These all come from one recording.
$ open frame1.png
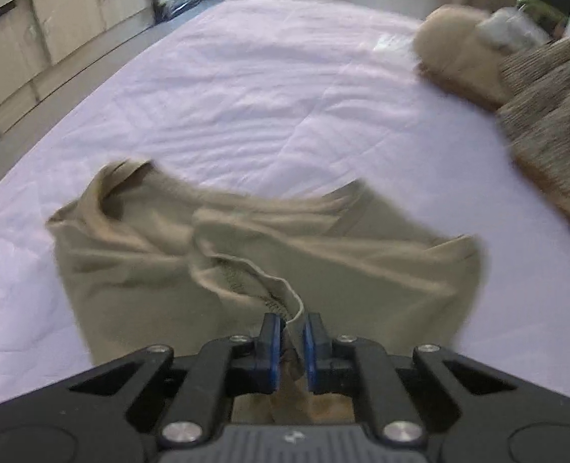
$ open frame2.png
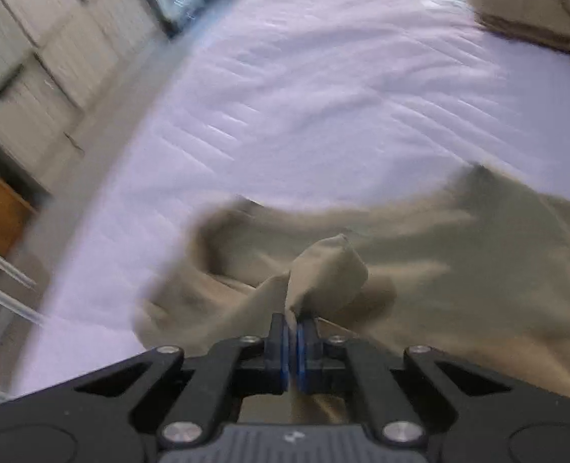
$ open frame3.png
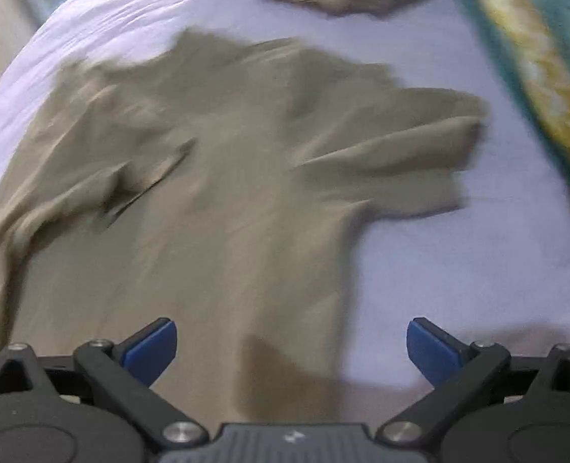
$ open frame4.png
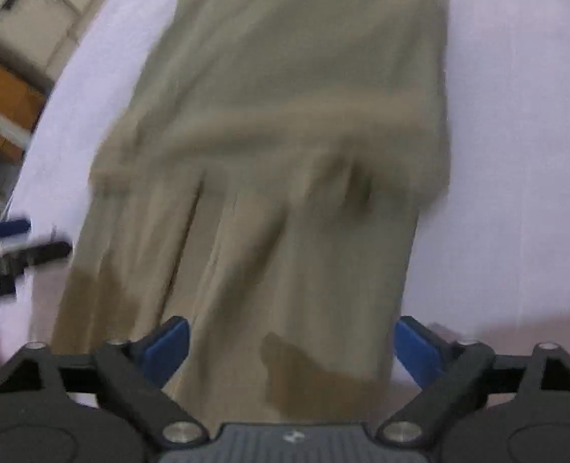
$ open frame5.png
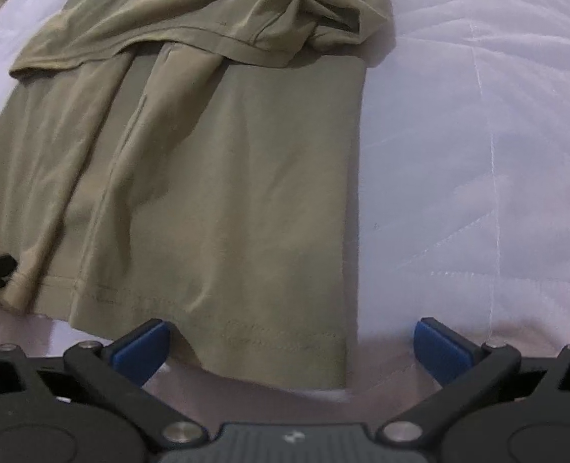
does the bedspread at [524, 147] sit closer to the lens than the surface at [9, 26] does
Yes.
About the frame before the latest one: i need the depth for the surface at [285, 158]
Looks like 21.6 cm.
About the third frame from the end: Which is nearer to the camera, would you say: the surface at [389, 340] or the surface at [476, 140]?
The surface at [389, 340], by the look of it.
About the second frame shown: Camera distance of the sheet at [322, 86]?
Roughly 34.2 cm from the viewpoint.
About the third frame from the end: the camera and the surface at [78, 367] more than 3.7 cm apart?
Yes.
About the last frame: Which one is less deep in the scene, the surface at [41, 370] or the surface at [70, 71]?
Closer: the surface at [41, 370]
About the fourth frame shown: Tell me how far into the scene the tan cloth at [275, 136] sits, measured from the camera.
22.2 cm from the camera.
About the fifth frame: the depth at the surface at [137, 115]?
Maybe 17.6 cm.
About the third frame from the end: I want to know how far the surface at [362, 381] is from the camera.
Roughly 19.8 cm.
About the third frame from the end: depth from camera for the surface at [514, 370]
Somewhere near 7.4 cm.
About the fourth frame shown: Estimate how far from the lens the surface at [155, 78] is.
The depth is 28.7 cm.
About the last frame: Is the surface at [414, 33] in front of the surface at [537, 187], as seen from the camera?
No.
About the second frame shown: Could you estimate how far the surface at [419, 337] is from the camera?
Somewhere near 18.7 cm.
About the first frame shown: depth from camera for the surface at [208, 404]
Its depth is about 6.4 cm.
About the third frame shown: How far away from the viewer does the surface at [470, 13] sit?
Depth: 32.8 cm.
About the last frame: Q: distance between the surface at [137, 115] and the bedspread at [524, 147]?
About 19.9 cm apart.
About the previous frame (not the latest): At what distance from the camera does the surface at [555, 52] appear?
Roughly 19.8 cm from the viewpoint.
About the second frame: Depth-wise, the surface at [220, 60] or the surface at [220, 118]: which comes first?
It looks like the surface at [220, 118] is nearer.
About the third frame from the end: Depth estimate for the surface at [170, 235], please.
It's roughly 26.3 cm from the lens.
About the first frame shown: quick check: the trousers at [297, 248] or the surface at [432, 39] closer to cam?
That's the trousers at [297, 248].
